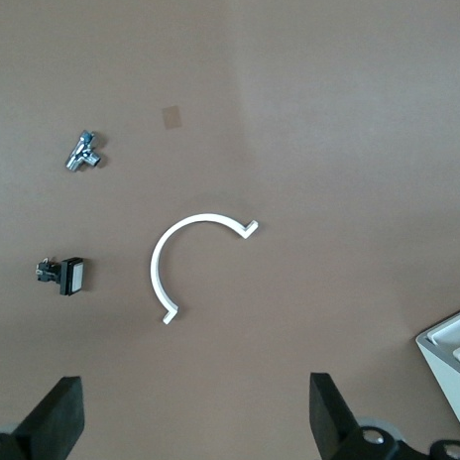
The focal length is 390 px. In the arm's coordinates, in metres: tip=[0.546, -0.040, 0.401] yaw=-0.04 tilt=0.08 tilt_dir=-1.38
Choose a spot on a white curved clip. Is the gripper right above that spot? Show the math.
White curved clip: pixel (244, 232)
Spot straight below the gripper: (210, 235)
Offset right in the image ~ 0.048 m
Offset up in the image ~ 0.006 m
Image right, in the arm's axes = (cos(yaw), sin(yaw)) = (cos(-0.04), sin(-0.04)) = (0.999, -0.040)
Image up, in the arm's axes = (-sin(yaw), cos(yaw)) = (0.040, 0.999)
Move = offset right * image right + offset up * image up = 0.048 * (0.999, -0.040) + 0.006 * (0.040, 0.999) = (0.048, 0.004) m
New position = tip + move = (0.546, -0.040) + (0.048, 0.004) = (0.594, -0.036) m
Distance to move = sqrt(0.048**2 + 0.004**2) = 0.048 m
Lined up (within 0.02 m)? 0.048 >= 0.02, so no
